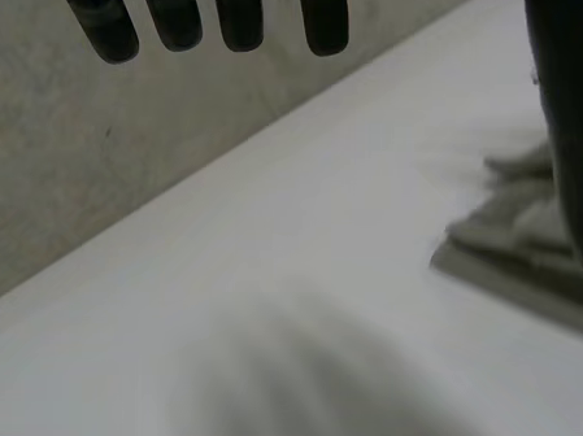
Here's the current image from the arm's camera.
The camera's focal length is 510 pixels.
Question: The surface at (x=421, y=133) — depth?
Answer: approx. 17.7 in

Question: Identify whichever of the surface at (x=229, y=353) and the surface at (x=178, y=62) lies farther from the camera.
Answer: the surface at (x=178, y=62)

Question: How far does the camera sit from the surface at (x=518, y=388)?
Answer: approx. 8.2 in

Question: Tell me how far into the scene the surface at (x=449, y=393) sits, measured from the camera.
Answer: approx. 8.7 in

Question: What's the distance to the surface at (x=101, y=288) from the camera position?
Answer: approx. 19.5 in

